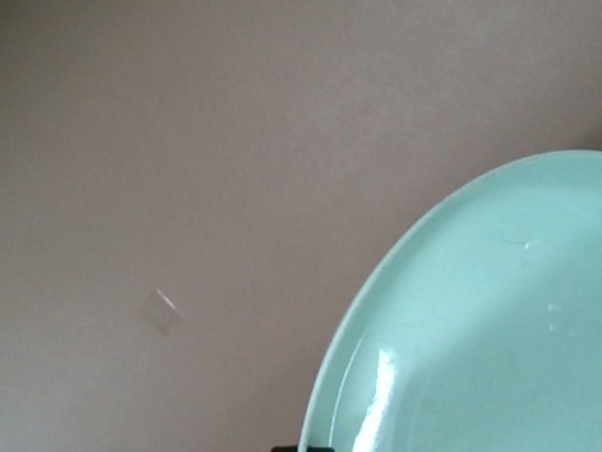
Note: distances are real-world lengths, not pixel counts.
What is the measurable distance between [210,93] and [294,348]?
16.9cm

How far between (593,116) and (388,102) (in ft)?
0.355

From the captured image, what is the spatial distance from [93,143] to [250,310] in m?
0.152

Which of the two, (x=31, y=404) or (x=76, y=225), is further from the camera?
(x=31, y=404)

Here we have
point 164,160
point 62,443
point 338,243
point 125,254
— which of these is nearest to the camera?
point 338,243

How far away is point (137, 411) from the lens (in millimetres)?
438

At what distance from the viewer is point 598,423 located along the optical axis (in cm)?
18.4

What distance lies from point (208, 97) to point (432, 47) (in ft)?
0.449

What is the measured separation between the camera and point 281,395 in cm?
39.5

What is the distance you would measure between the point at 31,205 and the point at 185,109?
14.3 cm

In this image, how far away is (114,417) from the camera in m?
0.446

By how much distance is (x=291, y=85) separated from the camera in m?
0.348

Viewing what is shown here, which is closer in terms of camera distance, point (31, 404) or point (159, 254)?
point (159, 254)

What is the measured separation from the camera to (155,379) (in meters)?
0.426

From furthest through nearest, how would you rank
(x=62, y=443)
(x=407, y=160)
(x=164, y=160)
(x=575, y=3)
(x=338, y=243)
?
(x=62, y=443)
(x=164, y=160)
(x=338, y=243)
(x=407, y=160)
(x=575, y=3)

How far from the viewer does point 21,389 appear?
47.0cm

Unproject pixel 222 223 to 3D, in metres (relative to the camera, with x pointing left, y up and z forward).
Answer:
(0.050, 0.001, 0.382)

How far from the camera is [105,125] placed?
0.394m

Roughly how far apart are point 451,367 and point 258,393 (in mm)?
246

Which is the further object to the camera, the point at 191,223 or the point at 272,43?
the point at 191,223

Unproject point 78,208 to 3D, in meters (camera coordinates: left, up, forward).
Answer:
(0.153, 0.011, 0.415)

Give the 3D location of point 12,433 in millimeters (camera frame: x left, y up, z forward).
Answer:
(236, -170, 485)

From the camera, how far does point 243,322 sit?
0.392 metres
